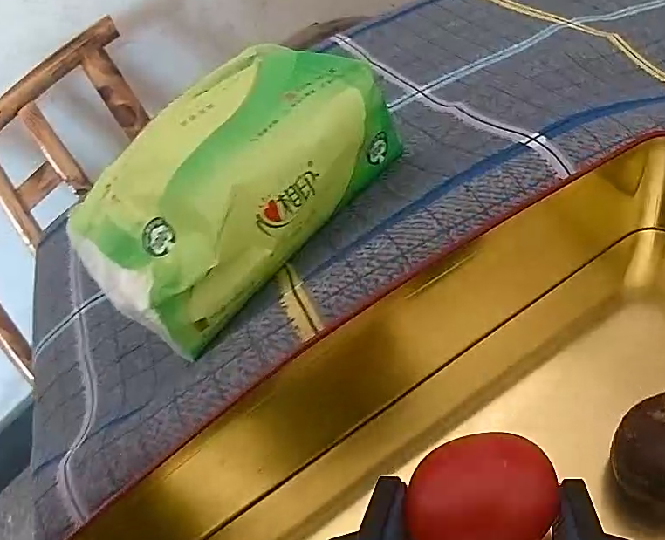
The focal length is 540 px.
Q: Estimate how far from the lens the spot at pixel column 397, row 498 is. Tell me briefly.
A: The depth is 4.2 inches.
Q: Need depth of the spot at pixel column 87, row 525 from the camera. Tell me briefly.
A: Around 5.1 inches.
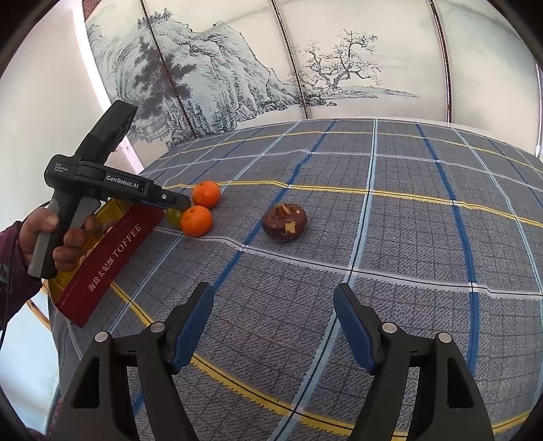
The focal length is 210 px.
Q: Estimate how far from the lens the spot at pixel column 248, row 147 is. Tell me briefly.
A: The depth is 17.6 inches.
Q: Need depth of the spot at pixel column 169, row 288 from the camera. Tell me briefly.
A: Around 7.3 inches.
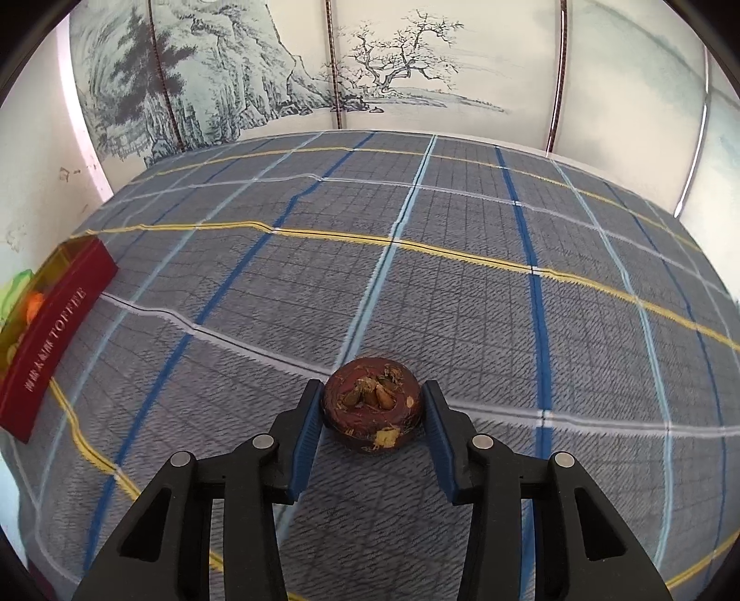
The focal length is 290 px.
Q: Estimate how far from the lens the spot at pixel column 583, row 152 is. Tell me briefly.
A: The depth is 17.4 inches.
Q: Need depth of the spot at pixel column 243, row 144 from the camera. Tell me briefly.
A: Around 18.9 inches.
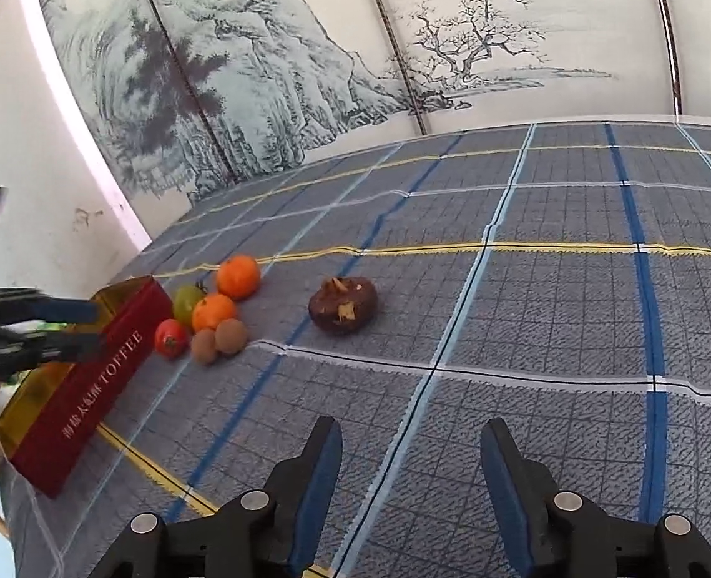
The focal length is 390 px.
Q: Estimate how far from the lens the spot at pixel column 356, row 55 is. Tell me briefly.
A: The depth is 26.1 inches.
Q: Need depth of the spot at pixel column 554, row 233 from the camera. Tell me briefly.
A: Around 9.4 inches.
